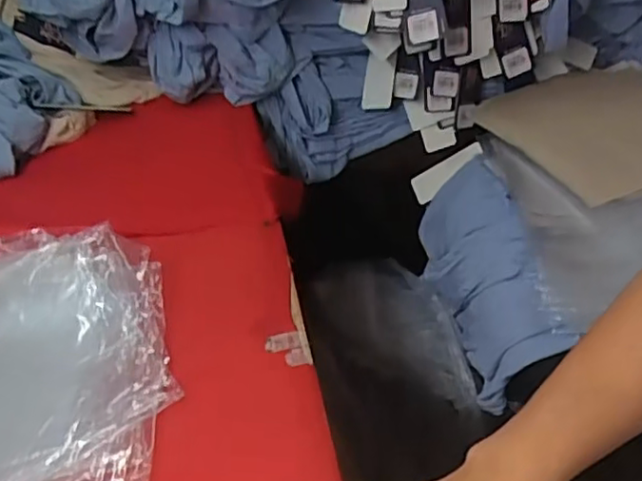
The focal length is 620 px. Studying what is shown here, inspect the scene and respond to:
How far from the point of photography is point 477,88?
0.879 metres

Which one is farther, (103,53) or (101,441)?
(103,53)

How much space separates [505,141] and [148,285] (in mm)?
520

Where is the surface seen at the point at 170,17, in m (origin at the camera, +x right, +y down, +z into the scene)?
(-0.189, -0.280, 0.836)

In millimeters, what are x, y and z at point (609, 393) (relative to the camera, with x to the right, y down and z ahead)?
(169, 89, 350)

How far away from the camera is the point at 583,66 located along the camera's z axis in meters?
0.910

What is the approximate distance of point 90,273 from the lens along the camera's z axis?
60.2 cm

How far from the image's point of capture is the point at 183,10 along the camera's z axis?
32.50 inches

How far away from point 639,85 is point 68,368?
809 millimetres

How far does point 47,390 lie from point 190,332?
4.99 inches

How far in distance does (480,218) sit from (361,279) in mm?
243

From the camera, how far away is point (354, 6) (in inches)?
31.60

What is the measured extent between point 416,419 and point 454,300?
0.187 metres

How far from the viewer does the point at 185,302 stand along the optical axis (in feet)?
1.968

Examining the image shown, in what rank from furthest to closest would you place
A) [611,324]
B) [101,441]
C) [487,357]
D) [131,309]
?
[487,357] → [131,309] → [101,441] → [611,324]

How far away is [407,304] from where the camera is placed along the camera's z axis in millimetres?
937

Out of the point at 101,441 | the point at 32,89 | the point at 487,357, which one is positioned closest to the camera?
the point at 101,441

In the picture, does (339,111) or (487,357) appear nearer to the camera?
(487,357)

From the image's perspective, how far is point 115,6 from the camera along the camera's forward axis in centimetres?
83.3

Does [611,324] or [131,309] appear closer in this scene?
[611,324]

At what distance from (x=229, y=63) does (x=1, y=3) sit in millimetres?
359

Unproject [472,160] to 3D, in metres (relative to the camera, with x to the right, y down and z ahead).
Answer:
(0.223, -0.116, 0.921)

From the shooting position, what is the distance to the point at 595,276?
2.180 feet
